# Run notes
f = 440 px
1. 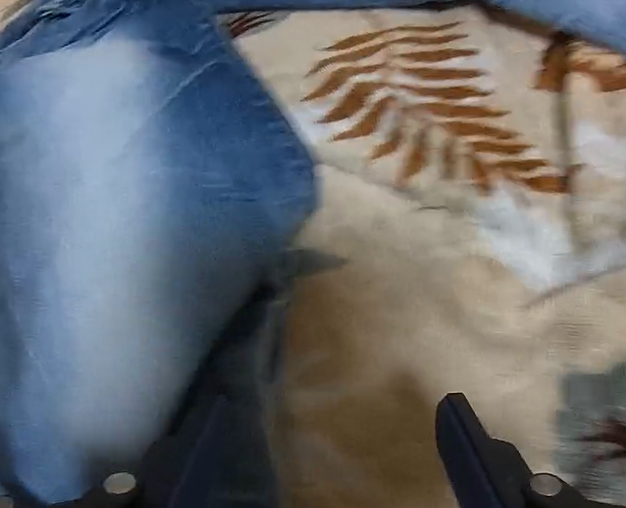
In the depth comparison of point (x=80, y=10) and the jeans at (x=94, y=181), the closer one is the jeans at (x=94, y=181).
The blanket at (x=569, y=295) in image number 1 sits 5.7 in from the camera.
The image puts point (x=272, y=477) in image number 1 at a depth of 5.2 in.
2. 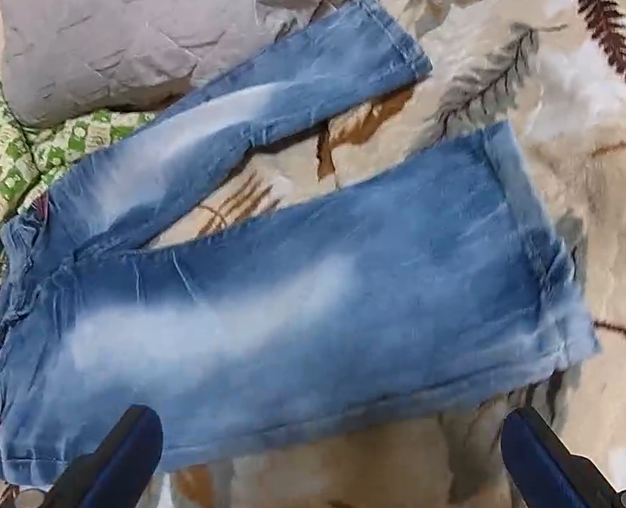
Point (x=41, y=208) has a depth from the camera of 19.9 in.
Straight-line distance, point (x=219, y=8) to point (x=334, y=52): 5.7 in.
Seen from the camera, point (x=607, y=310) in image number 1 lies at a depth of 5.1 in.
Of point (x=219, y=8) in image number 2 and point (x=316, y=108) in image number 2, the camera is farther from point (x=219, y=8) in image number 2.
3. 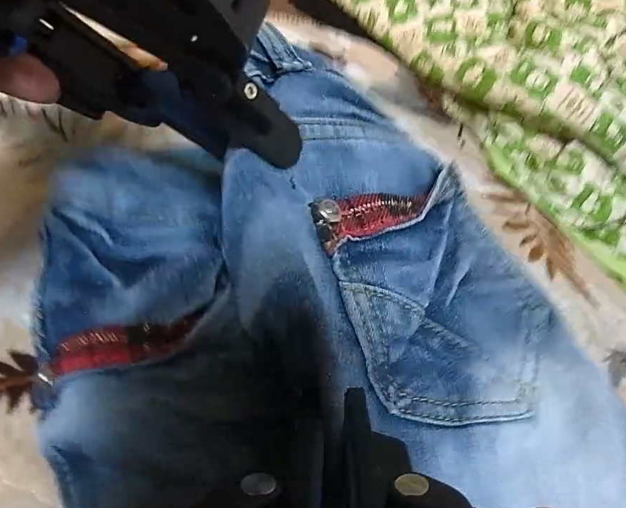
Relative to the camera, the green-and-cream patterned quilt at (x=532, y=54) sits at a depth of 14.7 in.
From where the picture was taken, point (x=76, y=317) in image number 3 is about 5.5 in away.
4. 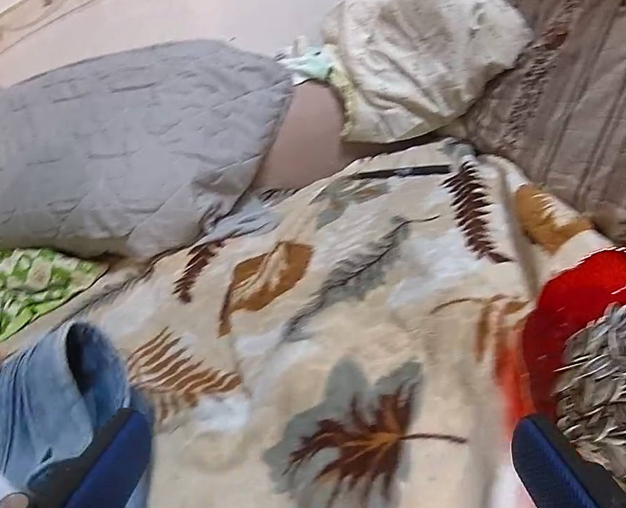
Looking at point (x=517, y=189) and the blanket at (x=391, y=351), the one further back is point (x=517, y=189).
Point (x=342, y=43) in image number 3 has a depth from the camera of 18.9 in.
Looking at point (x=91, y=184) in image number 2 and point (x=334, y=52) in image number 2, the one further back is point (x=91, y=184) in image number 2.
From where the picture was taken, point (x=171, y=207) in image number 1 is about 6.1 in away.
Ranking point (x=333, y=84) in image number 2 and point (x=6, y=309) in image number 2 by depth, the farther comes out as point (x=6, y=309) in image number 2.
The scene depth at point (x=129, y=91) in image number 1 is 6.7 in.
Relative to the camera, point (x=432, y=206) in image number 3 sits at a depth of 7.3 in.
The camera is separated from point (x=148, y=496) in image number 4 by 9.8 in.
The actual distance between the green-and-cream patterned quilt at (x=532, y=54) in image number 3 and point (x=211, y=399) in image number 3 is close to 17.2 in.
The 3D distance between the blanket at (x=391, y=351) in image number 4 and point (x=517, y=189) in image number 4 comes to 9.8 in.
